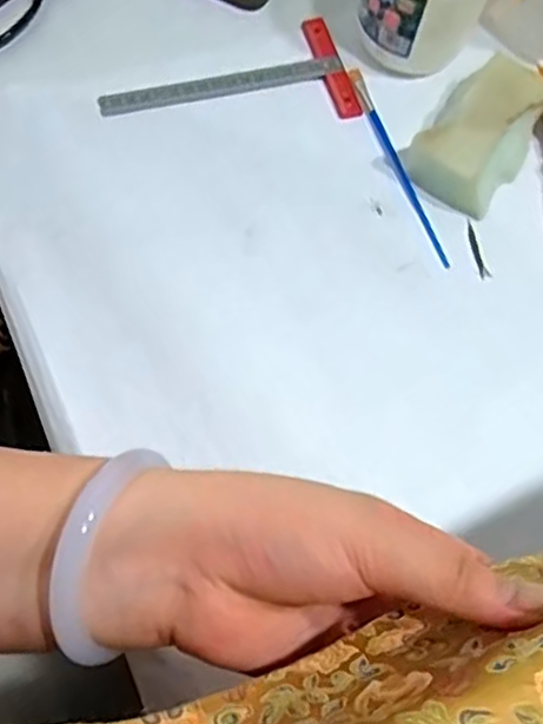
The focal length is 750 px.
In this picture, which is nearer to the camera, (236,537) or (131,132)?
(236,537)

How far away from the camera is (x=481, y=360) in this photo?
17.72 inches

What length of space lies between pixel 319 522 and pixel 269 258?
241 mm

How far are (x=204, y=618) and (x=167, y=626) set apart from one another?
0.050ft

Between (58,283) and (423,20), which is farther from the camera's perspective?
(423,20)

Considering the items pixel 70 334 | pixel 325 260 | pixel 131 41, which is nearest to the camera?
pixel 70 334

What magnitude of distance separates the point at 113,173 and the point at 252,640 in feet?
1.020

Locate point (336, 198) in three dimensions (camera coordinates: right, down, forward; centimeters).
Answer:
(4.0, -10.2, 48.6)

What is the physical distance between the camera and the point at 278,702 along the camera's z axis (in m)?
0.247

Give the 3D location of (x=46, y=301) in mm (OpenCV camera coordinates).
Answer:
(-131, -35, 429)

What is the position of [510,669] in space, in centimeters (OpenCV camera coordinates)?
(6.7, 8.7, 21.3)

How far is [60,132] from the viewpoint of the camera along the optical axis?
48.0cm

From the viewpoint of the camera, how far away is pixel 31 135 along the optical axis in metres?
0.476

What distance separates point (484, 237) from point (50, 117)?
288 millimetres

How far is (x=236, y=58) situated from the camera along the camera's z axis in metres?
0.527

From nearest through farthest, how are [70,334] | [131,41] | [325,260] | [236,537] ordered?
[236,537] → [70,334] → [325,260] → [131,41]

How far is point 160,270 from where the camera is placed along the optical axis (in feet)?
1.479

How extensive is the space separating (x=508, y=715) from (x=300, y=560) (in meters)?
0.080

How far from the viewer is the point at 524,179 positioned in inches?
20.03

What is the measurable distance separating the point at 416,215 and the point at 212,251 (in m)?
0.132

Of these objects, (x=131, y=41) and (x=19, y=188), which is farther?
(x=131, y=41)

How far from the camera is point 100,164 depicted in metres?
0.471

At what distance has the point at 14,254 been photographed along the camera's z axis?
43.3cm
